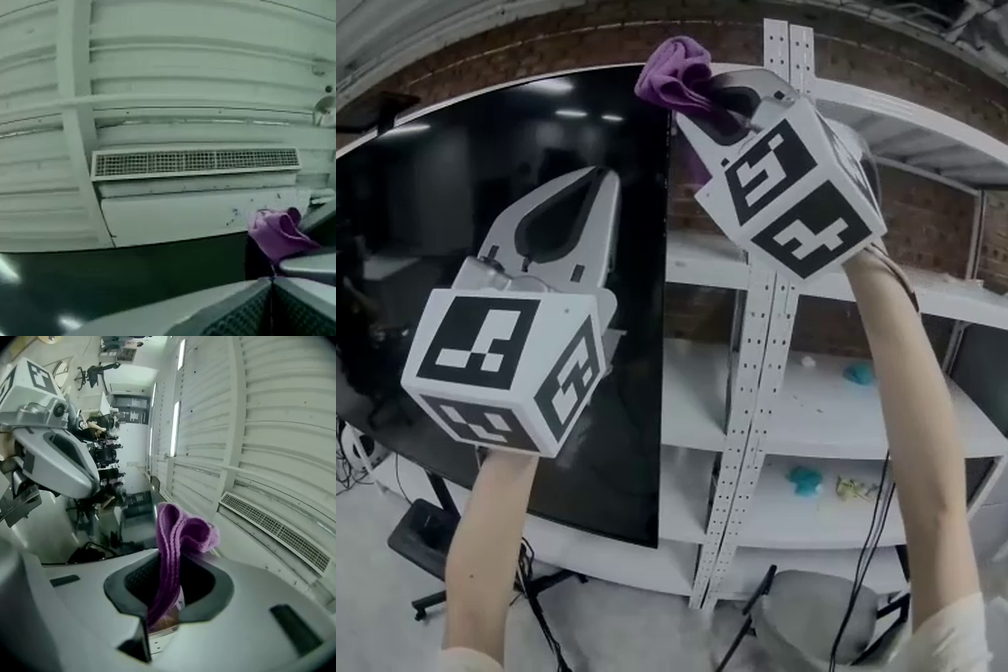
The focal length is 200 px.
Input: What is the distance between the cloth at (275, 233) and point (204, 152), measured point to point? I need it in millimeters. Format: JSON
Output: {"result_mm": 994}
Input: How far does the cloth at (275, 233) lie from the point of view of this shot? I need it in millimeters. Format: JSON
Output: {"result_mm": 160}
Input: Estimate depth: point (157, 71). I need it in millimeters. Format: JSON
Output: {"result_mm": 1210}
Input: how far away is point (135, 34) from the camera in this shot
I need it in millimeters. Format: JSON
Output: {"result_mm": 1143}
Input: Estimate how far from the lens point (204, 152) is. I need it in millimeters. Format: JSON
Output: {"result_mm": 1137}
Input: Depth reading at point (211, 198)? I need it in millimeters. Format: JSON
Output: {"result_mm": 1136}
